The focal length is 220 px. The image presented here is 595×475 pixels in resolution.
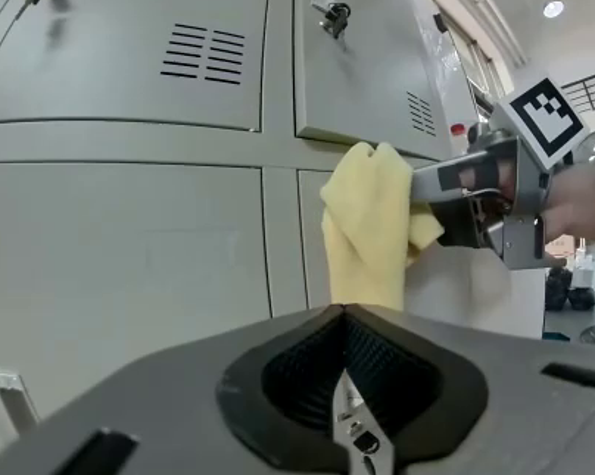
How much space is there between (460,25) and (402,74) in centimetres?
497.7

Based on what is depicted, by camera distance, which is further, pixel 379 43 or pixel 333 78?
pixel 379 43

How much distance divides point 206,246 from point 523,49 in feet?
23.59

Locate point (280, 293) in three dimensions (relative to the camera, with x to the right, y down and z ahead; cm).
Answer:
(-1.4, 4.5, 18.1)

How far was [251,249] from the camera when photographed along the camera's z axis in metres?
0.17

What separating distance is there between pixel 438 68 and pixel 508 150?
58.4 centimetres

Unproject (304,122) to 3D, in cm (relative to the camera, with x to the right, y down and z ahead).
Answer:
(0.3, -9.9, 17.6)

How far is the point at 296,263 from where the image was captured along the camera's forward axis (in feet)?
0.61

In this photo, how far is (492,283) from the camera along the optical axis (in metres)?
0.30

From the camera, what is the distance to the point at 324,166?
0.649 ft

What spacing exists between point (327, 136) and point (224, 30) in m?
0.14

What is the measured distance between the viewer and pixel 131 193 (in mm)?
137

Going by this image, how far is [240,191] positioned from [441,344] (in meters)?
0.15

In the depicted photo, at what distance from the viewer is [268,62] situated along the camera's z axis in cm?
17.2

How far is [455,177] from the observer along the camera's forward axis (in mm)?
139

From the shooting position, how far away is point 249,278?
171 mm

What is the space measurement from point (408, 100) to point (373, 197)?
0.686 feet

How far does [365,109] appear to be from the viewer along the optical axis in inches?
8.20

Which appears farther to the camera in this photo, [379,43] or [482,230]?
[379,43]

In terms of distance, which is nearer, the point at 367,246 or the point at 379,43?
the point at 367,246

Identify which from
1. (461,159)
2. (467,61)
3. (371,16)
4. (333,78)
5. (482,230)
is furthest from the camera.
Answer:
(467,61)

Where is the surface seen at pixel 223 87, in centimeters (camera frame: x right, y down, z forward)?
(-6.7, -12.1, 15.8)

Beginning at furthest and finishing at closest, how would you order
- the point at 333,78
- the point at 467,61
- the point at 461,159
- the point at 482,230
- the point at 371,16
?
1. the point at 467,61
2. the point at 371,16
3. the point at 333,78
4. the point at 482,230
5. the point at 461,159
